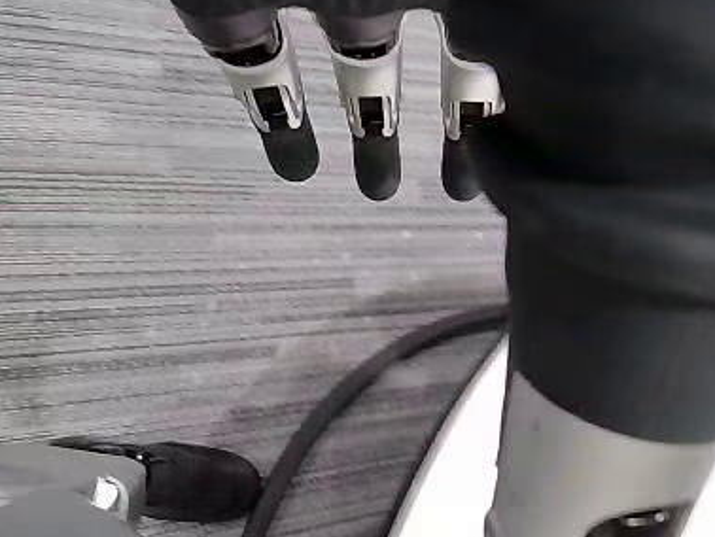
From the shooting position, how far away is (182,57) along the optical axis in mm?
720

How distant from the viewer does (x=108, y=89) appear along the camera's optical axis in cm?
68.6

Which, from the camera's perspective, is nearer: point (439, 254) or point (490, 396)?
point (490, 396)

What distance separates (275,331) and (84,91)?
12.66 inches

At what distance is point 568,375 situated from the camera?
64 millimetres

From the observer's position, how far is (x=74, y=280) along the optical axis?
0.62 m

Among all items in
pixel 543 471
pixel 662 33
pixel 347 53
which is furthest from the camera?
pixel 347 53

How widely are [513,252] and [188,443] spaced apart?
0.58 m

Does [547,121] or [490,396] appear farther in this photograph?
[490,396]

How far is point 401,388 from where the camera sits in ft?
2.20

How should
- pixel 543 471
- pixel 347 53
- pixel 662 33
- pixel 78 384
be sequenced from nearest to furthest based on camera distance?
pixel 662 33 → pixel 543 471 → pixel 347 53 → pixel 78 384

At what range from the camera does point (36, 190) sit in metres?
0.63

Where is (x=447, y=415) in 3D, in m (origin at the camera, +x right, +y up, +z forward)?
(0.045, -0.073, 0.277)

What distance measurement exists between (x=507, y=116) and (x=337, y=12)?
0.112ft

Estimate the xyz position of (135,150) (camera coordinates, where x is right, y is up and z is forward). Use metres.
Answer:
(-0.234, 0.124, 0.673)

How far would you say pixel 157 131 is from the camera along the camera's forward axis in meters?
0.69

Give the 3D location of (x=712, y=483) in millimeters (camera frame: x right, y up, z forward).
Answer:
(206, -124, 299)

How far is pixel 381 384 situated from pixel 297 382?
9.7cm

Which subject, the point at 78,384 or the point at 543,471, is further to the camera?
the point at 78,384

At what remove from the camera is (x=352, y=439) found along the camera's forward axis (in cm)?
63.9

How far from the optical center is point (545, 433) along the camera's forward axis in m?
0.07

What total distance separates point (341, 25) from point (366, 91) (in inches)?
1.17

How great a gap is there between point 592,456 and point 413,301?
0.64m
